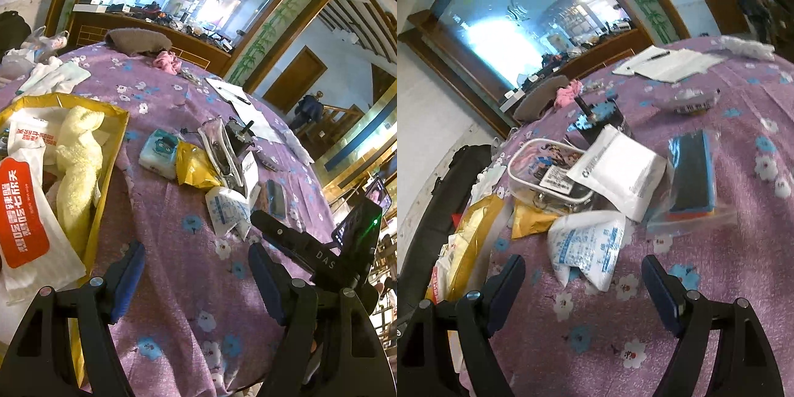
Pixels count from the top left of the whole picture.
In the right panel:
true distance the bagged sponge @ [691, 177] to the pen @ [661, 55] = 0.480 meters
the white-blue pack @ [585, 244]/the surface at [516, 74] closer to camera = The white-blue pack @ [585, 244]
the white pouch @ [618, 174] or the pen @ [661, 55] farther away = The pen
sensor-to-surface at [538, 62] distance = 1.110 meters
